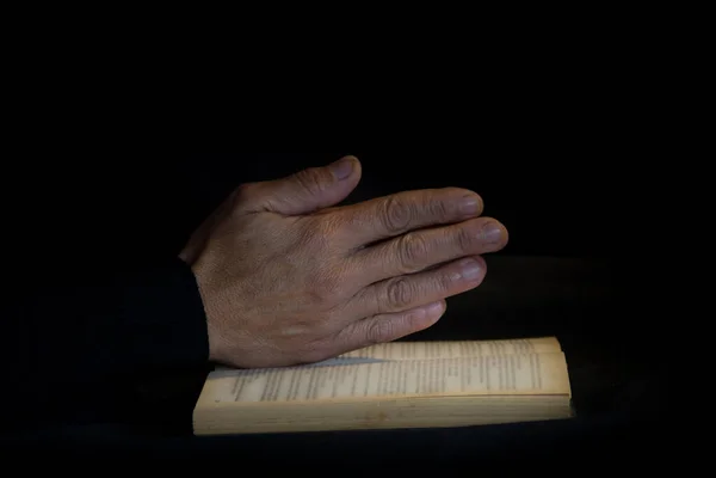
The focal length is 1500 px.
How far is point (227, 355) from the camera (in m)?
0.851
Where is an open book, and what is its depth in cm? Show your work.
Pixel: (394, 387)
Edges: (197, 405), (566, 377)
Size in pixels = sqrt((566 - 197)^2 + (405 - 377)^2) = 370 px
True size: about 19.7 cm
Depth = focal length * true size / size in pixels = 1500 * 19.7 / 370 = 79.9 cm
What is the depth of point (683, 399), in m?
0.792
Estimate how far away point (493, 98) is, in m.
1.108
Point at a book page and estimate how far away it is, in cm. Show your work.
Pixel: (393, 378)
Edges: (203, 392), (565, 371)
Size in pixels = sqrt((565 - 203)^2 + (392 - 371)^2) = 363 px
True size: about 19.7 cm
Depth = focal length * true size / size in pixels = 1500 * 19.7 / 363 = 81.4 cm
